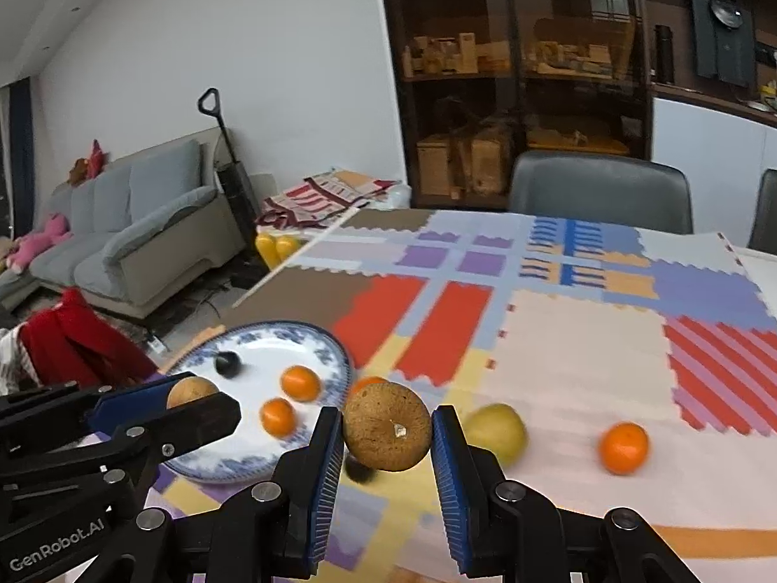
the small brown fruit @ (385, 418) width across - 25 millimeters.
point-to-point distance the small brown fruit @ (385, 418)–the blue-patterned white plate @ (269, 349) - 338 millimeters.
closest to lens, the blue-patterned white plate @ (269, 349) or the small brown fruit @ (385, 418) - The small brown fruit.
